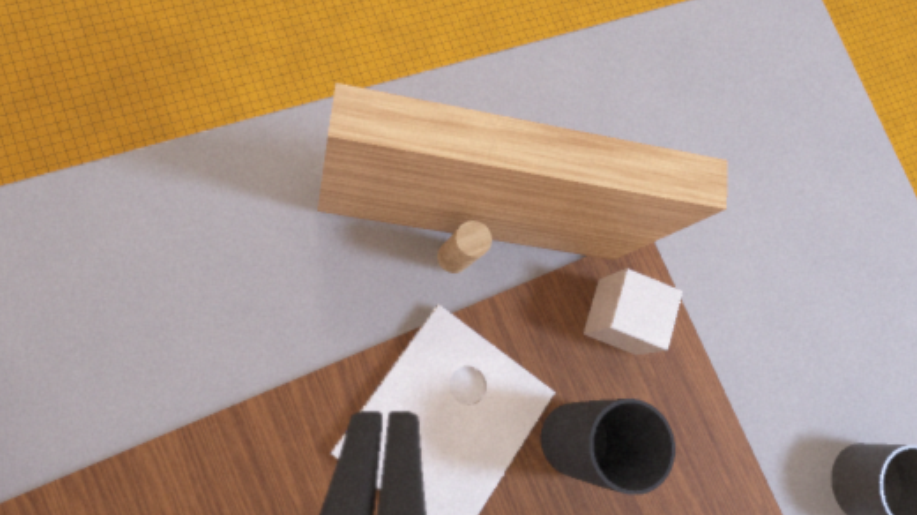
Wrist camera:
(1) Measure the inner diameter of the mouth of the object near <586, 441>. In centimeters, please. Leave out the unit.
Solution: 4.7
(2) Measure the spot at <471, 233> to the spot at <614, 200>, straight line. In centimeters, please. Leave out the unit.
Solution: 8.7
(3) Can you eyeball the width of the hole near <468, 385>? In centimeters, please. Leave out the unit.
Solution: 2.5
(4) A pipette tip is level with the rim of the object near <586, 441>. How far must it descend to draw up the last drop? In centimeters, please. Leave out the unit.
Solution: 7.5
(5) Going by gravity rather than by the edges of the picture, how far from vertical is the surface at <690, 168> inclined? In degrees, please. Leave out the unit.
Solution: 90
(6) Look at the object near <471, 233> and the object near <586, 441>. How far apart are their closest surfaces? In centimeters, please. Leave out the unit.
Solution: 10.8
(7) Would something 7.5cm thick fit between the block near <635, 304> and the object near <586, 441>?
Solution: nope
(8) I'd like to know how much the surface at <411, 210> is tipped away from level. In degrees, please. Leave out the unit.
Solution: 90
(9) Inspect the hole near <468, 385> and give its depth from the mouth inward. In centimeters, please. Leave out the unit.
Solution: 0.7
